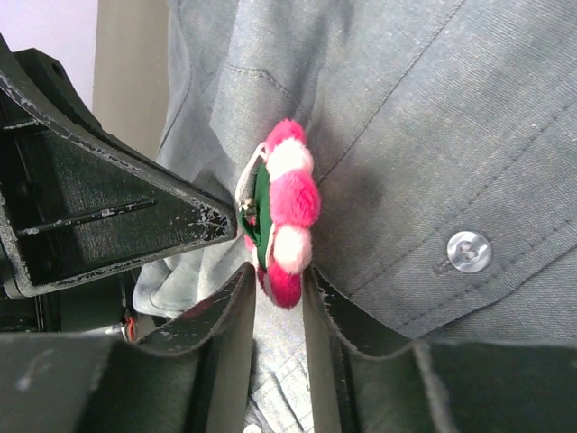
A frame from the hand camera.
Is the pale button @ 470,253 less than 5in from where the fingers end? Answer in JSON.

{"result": true}

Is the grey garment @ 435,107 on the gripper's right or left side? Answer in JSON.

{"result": "right"}

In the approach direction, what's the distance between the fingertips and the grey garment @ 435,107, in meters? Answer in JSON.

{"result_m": 0.009}

